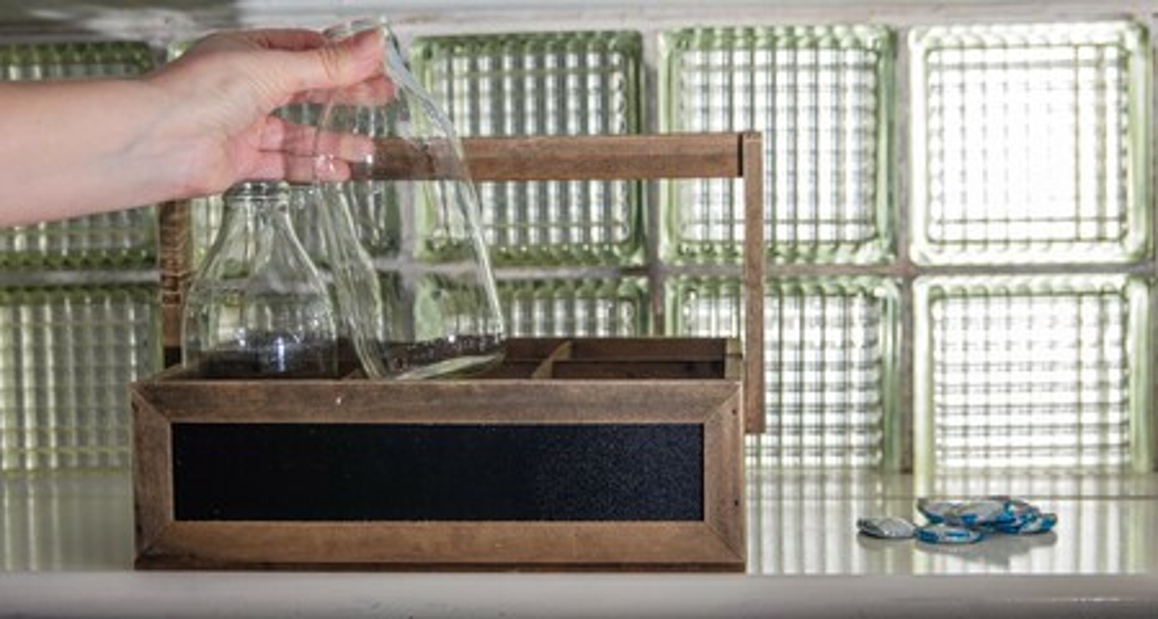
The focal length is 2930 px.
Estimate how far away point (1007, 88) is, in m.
2.24
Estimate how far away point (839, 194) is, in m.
2.27
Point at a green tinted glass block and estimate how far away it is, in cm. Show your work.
Pixel: (1030, 143)
Endpoints: (914, 256), (1143, 34)
Size in the image = √((1143 − 914)² + (256 − 34)²) = 319 px
Real size ≈ 24.5 cm
Depth = focal length × real size ÷ size in the image = 2930 × 24.5 ÷ 319 = 225.0 cm
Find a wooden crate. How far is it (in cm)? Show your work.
Pixel: (478, 434)
Endpoints: (137, 501), (762, 362)
Size in the image = √((762 − 137)² + (501 − 362)²) = 640 px
Real size ≈ 41.8 cm
Depth = focal length × real size ÷ size in the image = 2930 × 41.8 ÷ 640 = 191.4 cm
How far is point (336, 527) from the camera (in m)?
1.92
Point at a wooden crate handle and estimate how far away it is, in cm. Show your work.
Pixel: (558, 168)
Endpoints: (161, 215), (759, 194)
Size in the image = √((759 − 161)² + (215 − 194)²) = 598 px
Real size ≈ 40.8 cm
Depth = focal length × real size ÷ size in the image = 2930 × 40.8 ÷ 598 = 199.9 cm
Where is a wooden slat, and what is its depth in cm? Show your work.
Pixel: (437, 401)
Endpoints: (137, 395), (736, 385)
Size in the image = √((736 − 137)² + (395 − 385)²) = 599 px
Real size ≈ 38.9 cm
Depth = focal length × real size ÷ size in the image = 2930 × 38.9 ÷ 599 = 190.3 cm
